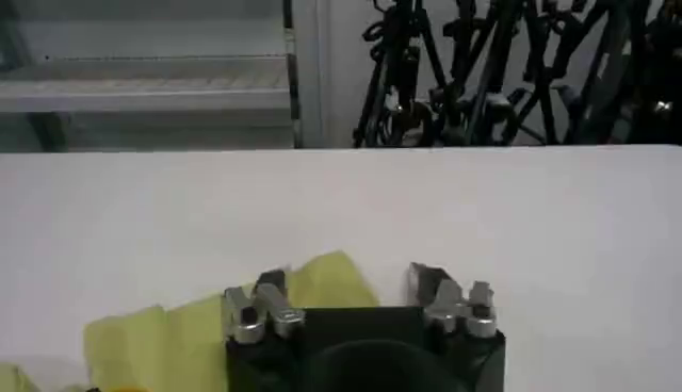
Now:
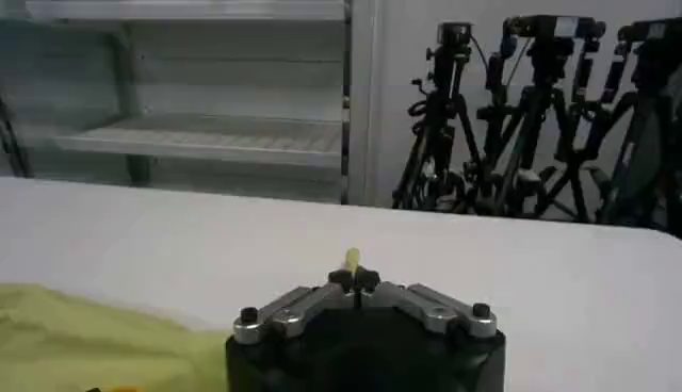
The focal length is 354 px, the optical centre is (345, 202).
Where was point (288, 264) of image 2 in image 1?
[226, 240]
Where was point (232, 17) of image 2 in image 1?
out of view
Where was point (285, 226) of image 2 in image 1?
[220, 185]
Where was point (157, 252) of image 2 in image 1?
[27, 246]
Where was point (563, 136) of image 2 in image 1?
[533, 52]
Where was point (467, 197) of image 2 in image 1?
[434, 129]
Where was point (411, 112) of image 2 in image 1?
[366, 36]
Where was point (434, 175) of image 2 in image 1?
[398, 107]
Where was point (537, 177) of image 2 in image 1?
[506, 101]
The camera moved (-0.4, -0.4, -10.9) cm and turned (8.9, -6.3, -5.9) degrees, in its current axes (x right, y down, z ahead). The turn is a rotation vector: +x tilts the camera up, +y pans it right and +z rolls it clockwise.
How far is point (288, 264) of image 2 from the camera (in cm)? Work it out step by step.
Same point in image 1: (226, 240)
Lens distortion: small
With the camera's turn undone = (226, 240) rotated by (-8.9, 6.3, 5.9) degrees = (259, 284)
Disparity in x = 259 − 288 = -29 px
Pixels from centre = 259 − 345 = -86 px
Depth = (focal length × move right − pixels from centre × move ahead) / disparity = (354 × (-0.4) − (-86) × (-10.9)) / (-29) = (-141.6 − 937.4) / (-29) = -1079 / (-29) = 37.2 cm
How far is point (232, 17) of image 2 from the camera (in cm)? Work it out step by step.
Same point in image 1: out of view, so can't triangulate
Estimated depth ≈ 86.6 cm
